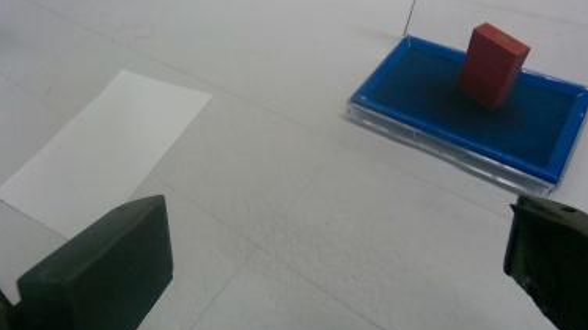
Determine whether the red block at 492,65 is wider than 2 centimeters.
[A] Yes
[B] No
-> [A] Yes
Checking: how far is the red block at 492,65 from the blue tray at 558,135?
[A] 9.3 centimeters
[B] 5.9 centimeters
-> [B] 5.9 centimeters
Let me know the depth of the blue tray at 558,135.
[A] 37.5 centimeters
[B] 20.4 centimeters
-> [B] 20.4 centimeters
